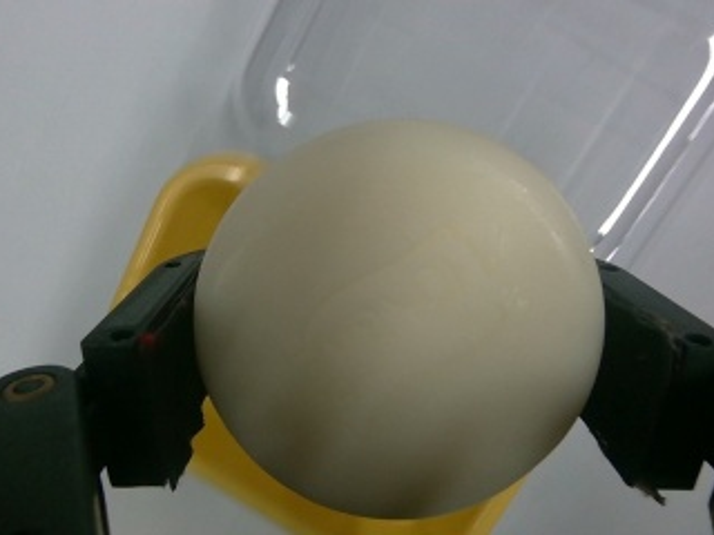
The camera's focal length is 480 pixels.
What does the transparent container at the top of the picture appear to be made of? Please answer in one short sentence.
It appears to be made of clear plastic.
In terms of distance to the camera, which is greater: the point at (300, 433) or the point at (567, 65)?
point at (567, 65)
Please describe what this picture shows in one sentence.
A cream-white, ball-like object is held between two black gripper fingers above a yellow container and a clear container on a pale surface.
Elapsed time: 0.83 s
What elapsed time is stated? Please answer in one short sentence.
The stated elapsed time is 0.83 s.
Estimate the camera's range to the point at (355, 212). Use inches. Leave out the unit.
2.7
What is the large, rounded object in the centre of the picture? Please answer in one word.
Ball
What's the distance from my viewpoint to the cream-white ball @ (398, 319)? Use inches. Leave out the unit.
2.7
